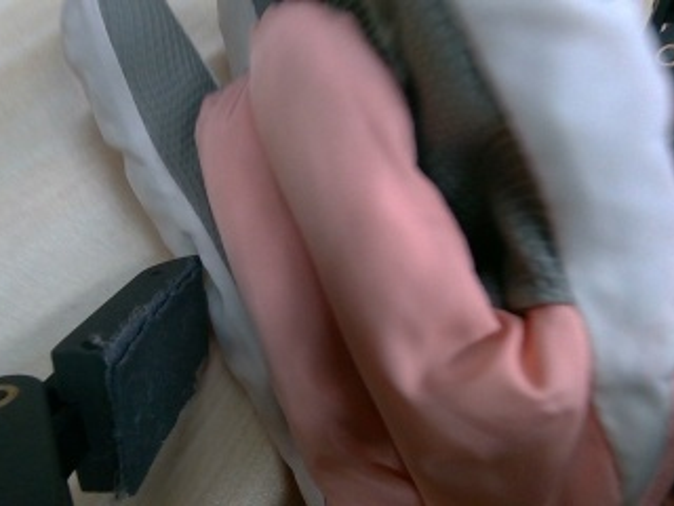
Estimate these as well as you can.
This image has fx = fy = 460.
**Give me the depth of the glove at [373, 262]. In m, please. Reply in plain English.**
Close to 0.06 m.

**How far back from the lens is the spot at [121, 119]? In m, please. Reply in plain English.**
About 0.09 m from the camera.

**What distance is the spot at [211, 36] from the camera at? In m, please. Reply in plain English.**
Depth: 0.13 m.

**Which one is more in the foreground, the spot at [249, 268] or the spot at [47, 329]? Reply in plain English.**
The spot at [249, 268] sits closer.

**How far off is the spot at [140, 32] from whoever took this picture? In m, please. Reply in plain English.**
I'd estimate 0.09 m.

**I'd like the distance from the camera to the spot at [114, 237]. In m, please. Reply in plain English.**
Approximately 0.11 m.

